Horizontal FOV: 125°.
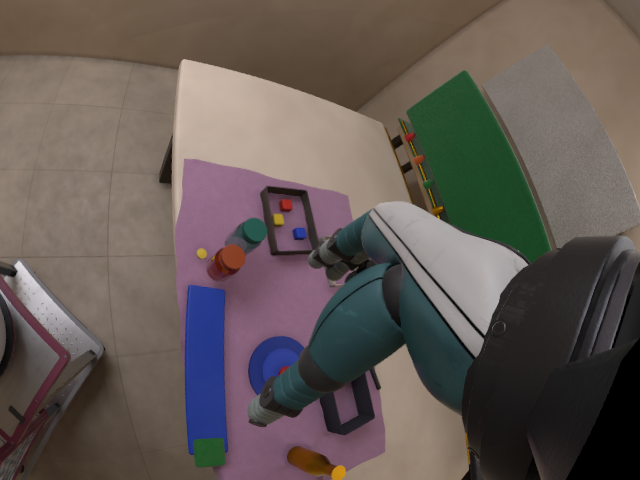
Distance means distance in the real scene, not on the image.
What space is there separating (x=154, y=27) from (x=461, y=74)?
1777mm

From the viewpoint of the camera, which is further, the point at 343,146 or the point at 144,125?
the point at 144,125

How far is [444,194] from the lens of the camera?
1287 millimetres

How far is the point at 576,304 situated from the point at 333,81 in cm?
251.4

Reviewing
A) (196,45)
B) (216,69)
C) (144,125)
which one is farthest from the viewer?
(196,45)

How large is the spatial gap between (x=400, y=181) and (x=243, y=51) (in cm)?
139.5

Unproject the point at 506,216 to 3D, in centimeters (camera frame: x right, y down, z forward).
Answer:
(78.1, -9.8, 105.3)

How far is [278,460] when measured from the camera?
1.948 ft

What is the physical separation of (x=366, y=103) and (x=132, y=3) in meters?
2.12

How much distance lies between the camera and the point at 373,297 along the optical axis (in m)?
0.09

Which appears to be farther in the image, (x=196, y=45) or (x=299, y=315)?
(x=196, y=45)

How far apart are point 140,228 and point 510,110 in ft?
7.37

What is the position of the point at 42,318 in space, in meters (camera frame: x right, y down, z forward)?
(-1.049, 0.297, 0.724)

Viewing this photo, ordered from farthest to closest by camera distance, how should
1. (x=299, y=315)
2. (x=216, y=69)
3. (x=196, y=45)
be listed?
(x=196, y=45) > (x=216, y=69) > (x=299, y=315)

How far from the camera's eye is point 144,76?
1470 millimetres

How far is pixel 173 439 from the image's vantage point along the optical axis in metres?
0.98

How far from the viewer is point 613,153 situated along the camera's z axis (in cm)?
98.6

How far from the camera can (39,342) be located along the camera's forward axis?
0.30 meters

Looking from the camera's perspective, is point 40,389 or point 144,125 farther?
point 144,125

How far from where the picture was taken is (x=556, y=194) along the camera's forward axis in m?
1.30

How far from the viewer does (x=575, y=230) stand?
1.21 m

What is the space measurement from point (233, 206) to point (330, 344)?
0.74 metres

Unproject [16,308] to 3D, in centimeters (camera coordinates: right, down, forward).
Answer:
(-50.0, 11.3, 28.6)
